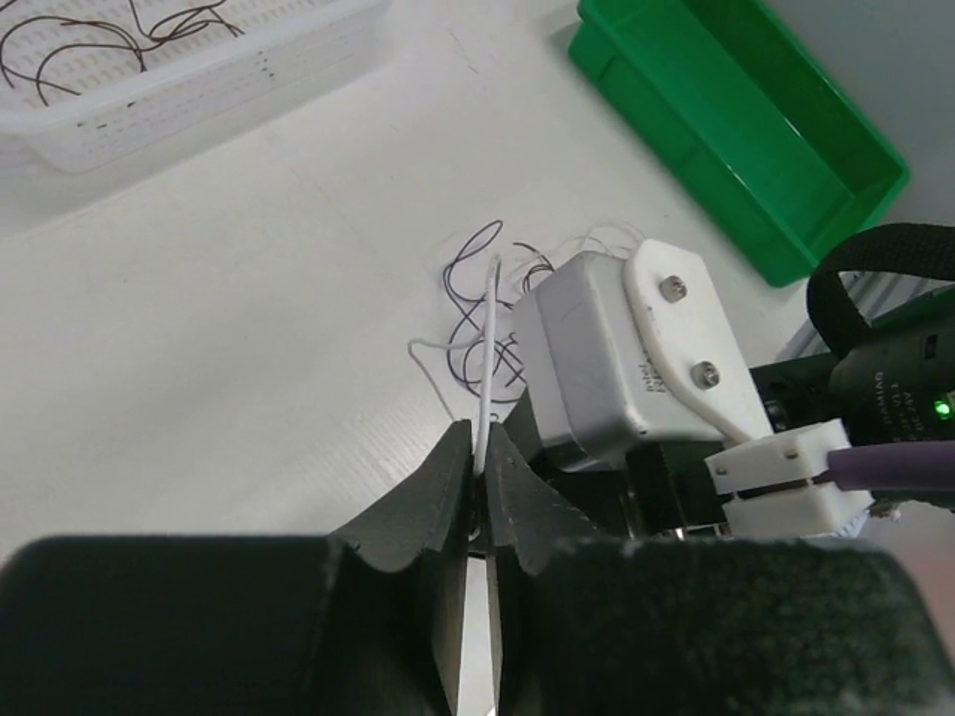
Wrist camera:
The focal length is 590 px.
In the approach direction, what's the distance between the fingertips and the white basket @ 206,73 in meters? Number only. 0.315
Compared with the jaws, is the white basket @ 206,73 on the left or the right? left
